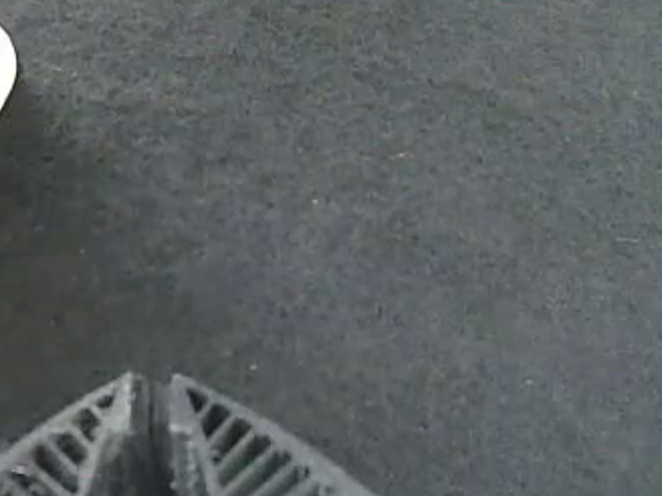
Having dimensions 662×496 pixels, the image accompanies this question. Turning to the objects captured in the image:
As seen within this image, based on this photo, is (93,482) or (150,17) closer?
(93,482)

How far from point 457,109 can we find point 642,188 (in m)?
0.043

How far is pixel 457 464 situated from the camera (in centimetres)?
17.5

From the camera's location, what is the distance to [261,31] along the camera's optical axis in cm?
21.6

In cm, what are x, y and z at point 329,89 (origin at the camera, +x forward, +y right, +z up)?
(21.1, 0.0, 3.6)

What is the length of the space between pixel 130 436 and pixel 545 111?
13.6cm

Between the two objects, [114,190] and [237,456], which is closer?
[237,456]

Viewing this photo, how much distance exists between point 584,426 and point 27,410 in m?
0.106

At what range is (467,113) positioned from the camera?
213 mm

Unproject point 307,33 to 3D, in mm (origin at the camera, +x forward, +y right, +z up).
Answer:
(217, -6, 51)

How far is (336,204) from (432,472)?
2.31 inches

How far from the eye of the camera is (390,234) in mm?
196

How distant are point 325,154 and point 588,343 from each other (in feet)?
0.217

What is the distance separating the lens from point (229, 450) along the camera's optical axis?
11.5 centimetres

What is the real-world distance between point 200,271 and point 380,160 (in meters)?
0.048

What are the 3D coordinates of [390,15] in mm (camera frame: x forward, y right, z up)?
(224, 14, 56)

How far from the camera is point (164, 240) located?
186 mm

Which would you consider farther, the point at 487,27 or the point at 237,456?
the point at 487,27

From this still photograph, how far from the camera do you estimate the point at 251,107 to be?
20.5 cm

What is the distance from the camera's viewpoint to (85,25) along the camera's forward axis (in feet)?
0.683

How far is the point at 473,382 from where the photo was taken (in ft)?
0.603
